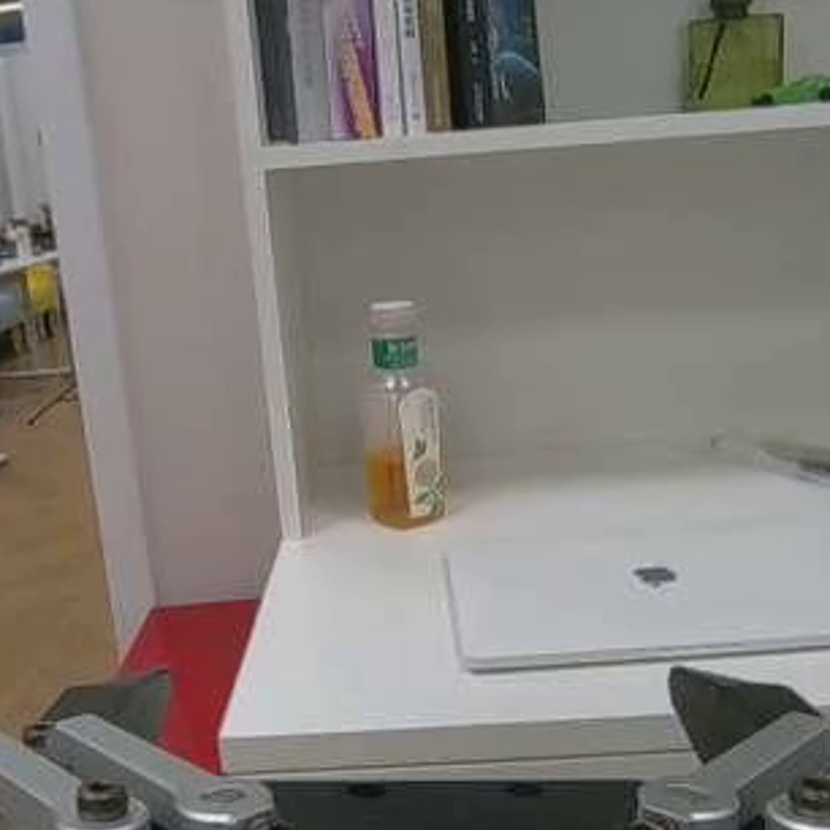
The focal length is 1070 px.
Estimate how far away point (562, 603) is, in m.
0.749
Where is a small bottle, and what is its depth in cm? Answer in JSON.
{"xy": [402, 413], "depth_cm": 91.7}
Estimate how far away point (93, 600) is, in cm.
262.5
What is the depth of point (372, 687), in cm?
67.4
